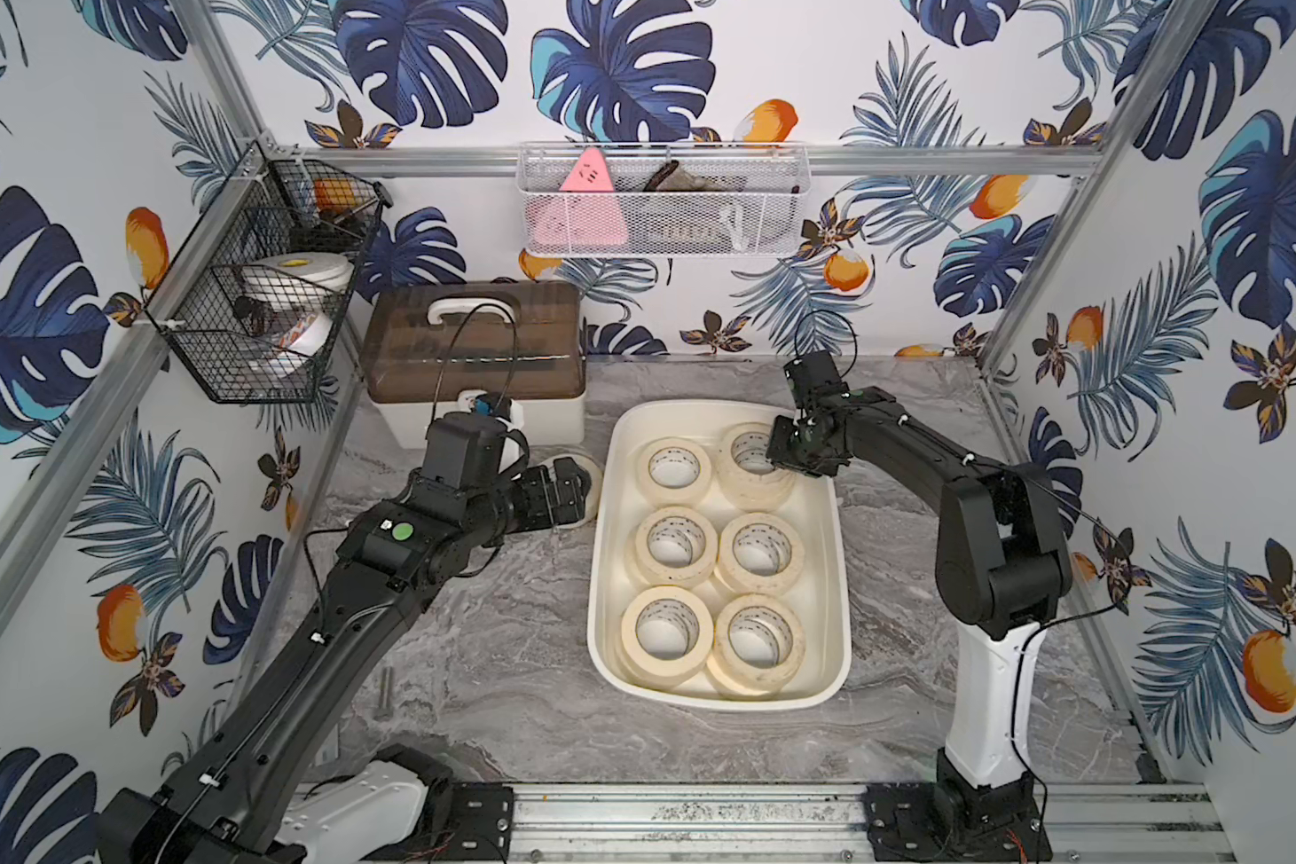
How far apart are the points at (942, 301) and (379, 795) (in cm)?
110.9
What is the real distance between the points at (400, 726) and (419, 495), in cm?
42.9
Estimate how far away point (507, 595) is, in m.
0.94
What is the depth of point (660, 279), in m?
1.13
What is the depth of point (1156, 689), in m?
0.87
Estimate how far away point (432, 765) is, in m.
0.68
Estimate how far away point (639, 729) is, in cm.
83.1
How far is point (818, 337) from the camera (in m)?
1.23
